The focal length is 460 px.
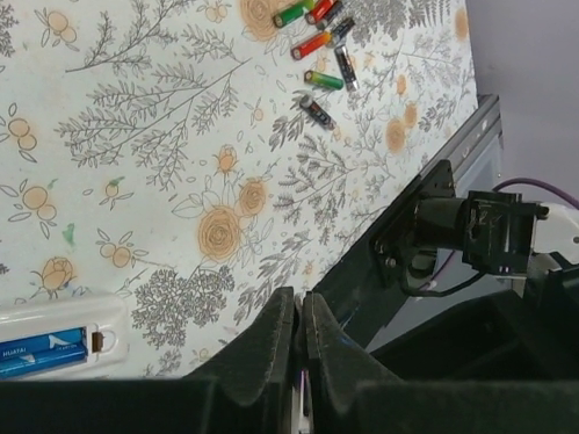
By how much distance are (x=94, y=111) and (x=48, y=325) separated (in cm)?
12.2

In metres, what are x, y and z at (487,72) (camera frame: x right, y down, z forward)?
(0.302, -0.219, 0.692)

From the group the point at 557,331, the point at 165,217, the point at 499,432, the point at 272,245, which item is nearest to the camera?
the point at 499,432

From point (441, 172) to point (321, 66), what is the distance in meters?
0.26

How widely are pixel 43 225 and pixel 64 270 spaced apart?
29 mm

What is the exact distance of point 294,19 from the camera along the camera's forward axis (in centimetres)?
36.9

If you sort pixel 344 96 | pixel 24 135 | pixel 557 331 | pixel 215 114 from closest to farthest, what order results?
pixel 557 331, pixel 24 135, pixel 215 114, pixel 344 96

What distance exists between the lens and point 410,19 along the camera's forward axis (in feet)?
1.68

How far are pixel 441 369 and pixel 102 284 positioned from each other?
20.8cm

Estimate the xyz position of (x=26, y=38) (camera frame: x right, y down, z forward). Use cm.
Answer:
(-13.5, -9.1, 24.1)

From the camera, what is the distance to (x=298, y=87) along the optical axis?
391 mm

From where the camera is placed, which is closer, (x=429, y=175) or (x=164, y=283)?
(x=164, y=283)

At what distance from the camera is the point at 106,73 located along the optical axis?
0.891 ft

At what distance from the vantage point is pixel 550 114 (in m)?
0.67

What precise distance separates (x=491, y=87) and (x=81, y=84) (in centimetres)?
62.7

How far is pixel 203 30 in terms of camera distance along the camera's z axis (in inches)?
12.52

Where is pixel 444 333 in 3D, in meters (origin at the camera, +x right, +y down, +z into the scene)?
(0.057, 0.043, 0.163)

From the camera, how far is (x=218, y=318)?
347 mm

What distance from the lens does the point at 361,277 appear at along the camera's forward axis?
489mm

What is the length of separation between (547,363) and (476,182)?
60.5 cm

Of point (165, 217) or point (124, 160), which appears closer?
point (124, 160)

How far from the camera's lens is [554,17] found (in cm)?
60.1

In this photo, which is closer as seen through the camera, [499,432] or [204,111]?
[499,432]
